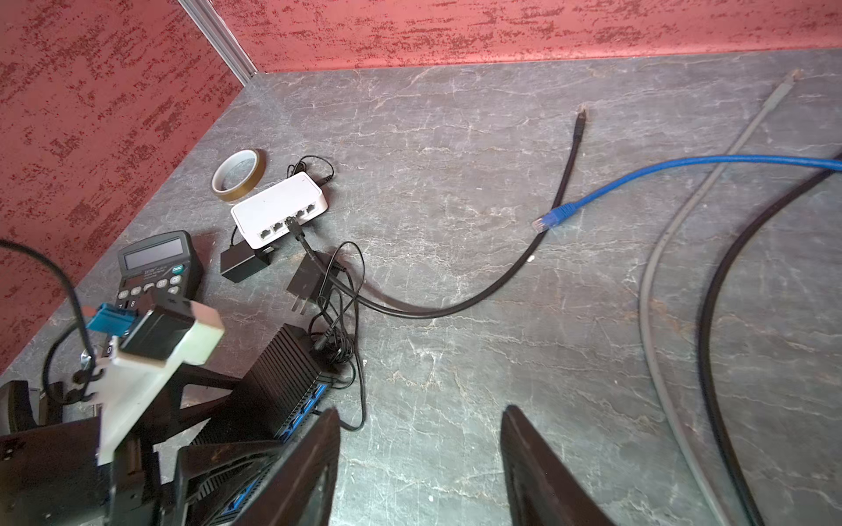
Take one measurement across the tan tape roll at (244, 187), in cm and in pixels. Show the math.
True size ≈ 9.5 cm
Edge pixels: (213, 193), (262, 157)
Apparent size = √((262 - 213)² + (193 - 157)²) = 61 px
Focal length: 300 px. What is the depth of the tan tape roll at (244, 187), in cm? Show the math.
Distance from the camera = focal length × true size / apparent size = 300 × 9.5 / 61 = 46.7 cm
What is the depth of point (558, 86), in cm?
37.3
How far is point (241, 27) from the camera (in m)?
0.611
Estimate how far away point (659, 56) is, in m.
0.347
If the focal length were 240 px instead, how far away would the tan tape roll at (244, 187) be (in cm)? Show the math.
Distance from the camera = focal length × true size / apparent size = 240 × 9.5 / 61 = 37.4 cm
